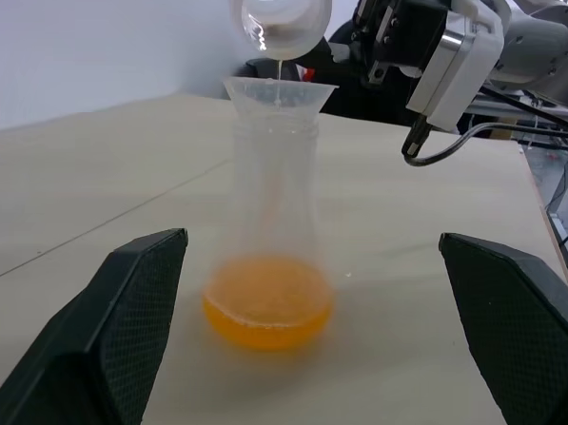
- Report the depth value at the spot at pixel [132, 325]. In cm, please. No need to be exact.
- Looks like 7 cm.
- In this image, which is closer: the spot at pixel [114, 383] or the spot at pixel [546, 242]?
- The spot at pixel [114, 383] is nearer.
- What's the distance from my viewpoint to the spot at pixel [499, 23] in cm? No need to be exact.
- Depth: 19 cm.
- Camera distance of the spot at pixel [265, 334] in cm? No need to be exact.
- Roughly 22 cm from the viewpoint.
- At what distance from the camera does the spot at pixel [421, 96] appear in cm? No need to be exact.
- The depth is 21 cm.
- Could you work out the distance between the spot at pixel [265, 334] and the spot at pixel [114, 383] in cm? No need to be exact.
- Approximately 16 cm.
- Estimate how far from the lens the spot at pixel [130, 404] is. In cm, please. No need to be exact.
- The camera is 7 cm from the spot at pixel [130, 404].
